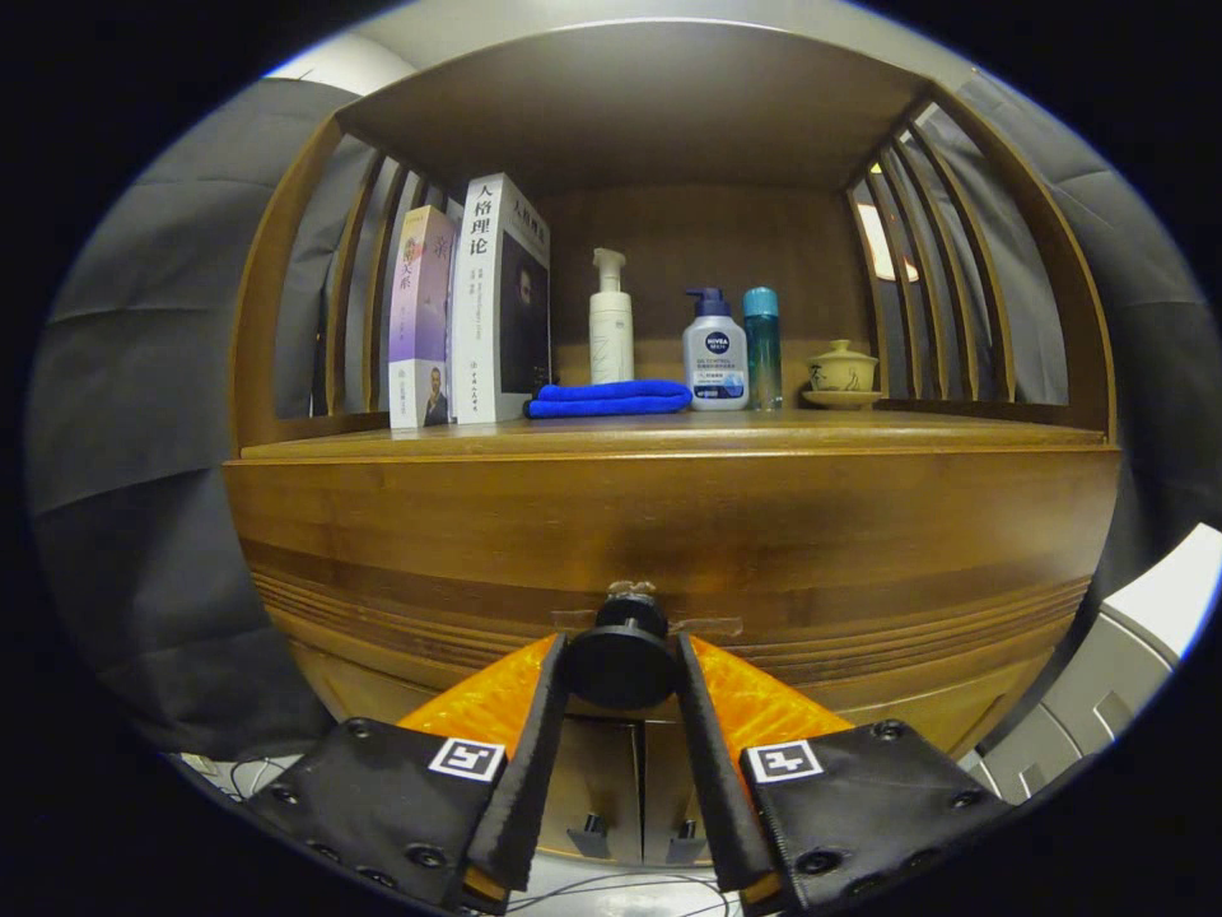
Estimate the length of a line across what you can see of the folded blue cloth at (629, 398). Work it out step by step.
Real span ≈ 13.5 cm
Opposite edges: (528, 403), (692, 395)
Apparent span = √((692 − 528)² + (403 − 395)²) = 164 px
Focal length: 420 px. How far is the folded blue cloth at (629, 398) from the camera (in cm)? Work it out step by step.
Distance from the camera = focal length × real span / apparent span = 420 × 13.5 / 164 = 34.6 cm
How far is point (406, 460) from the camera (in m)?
0.157
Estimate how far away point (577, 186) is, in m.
0.435
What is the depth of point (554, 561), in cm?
15.6
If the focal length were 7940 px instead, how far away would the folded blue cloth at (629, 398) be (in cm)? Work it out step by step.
Distance from the camera = focal length × real span / apparent span = 7940 × 13.5 / 164 = 653.6 cm
